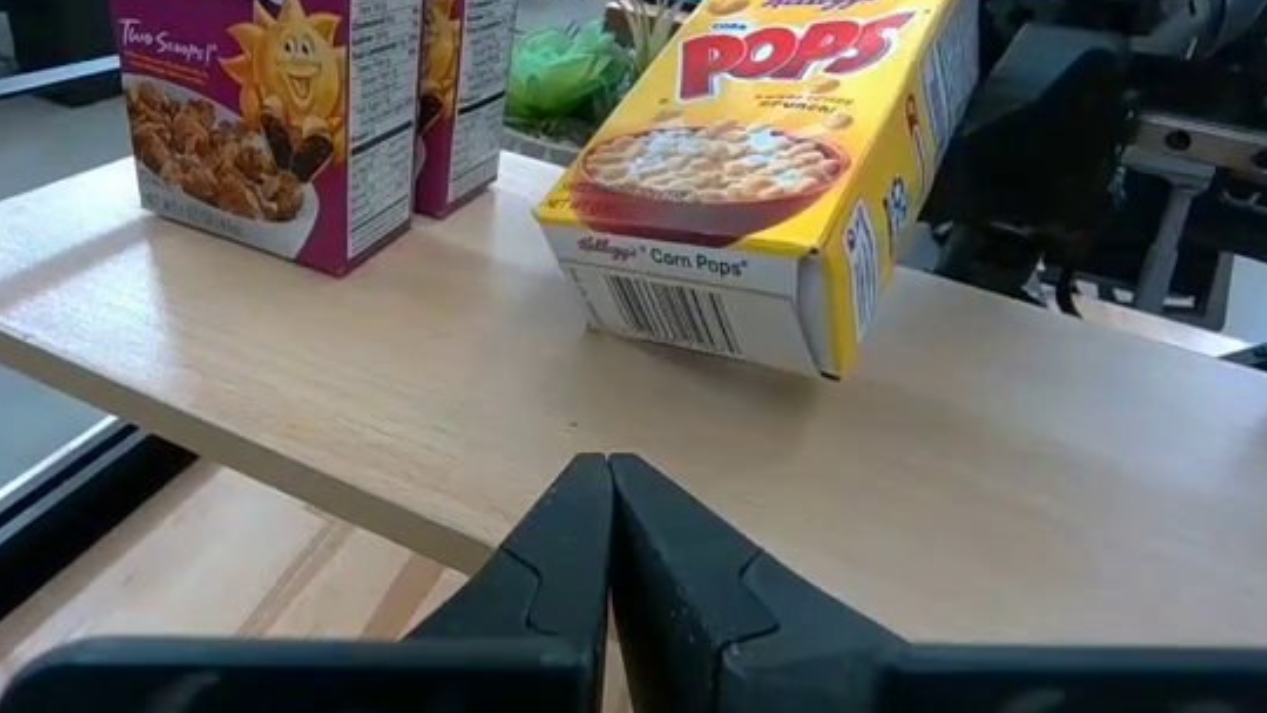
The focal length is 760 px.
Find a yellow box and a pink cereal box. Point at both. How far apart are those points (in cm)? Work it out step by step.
Yellow box: at (730, 209), depth ≈ 16.5 cm
Pink cereal box: at (266, 15), depth ≈ 18.5 cm
Difference across the image ≈ 12.1 cm
Depth difference = 18.5 - 16.5 = 2.0 cm
Distance = √(difference across the image² + depth difference²) = √(12.1² + 2.0²) = 12.3 cm
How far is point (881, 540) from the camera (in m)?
0.170
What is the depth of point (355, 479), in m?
0.161
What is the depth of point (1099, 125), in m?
0.223
